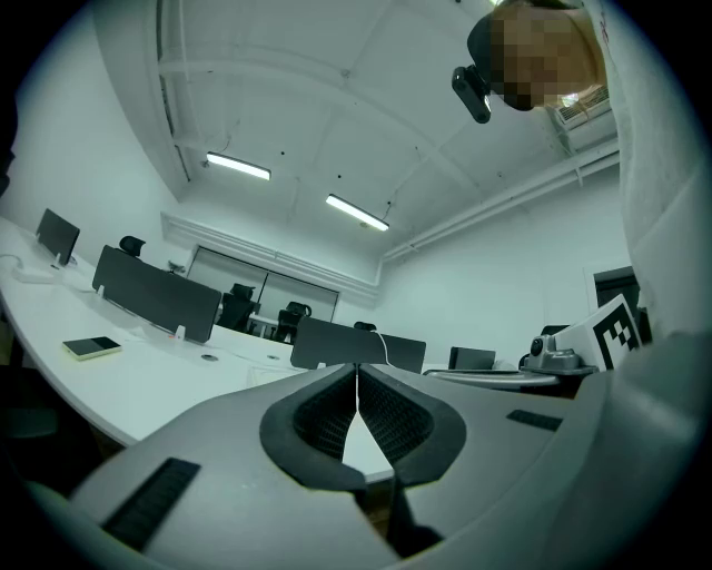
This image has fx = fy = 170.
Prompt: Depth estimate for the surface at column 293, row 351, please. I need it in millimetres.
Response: Measured from the camera, the surface at column 293, row 351 is 694 millimetres away.

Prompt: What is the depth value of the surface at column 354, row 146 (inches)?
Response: From where the picture was taken, the surface at column 354, row 146 is about 80.9 inches away.

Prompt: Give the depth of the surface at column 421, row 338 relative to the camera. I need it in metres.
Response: The distance between the lens and the surface at column 421, row 338 is 2.709 metres.

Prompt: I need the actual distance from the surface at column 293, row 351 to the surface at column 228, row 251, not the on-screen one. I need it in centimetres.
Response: The real-world distance between the surface at column 293, row 351 and the surface at column 228, row 251 is approximately 341.0 centimetres.

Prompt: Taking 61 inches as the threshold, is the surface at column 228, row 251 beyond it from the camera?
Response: Yes.

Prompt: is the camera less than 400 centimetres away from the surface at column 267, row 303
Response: Yes.

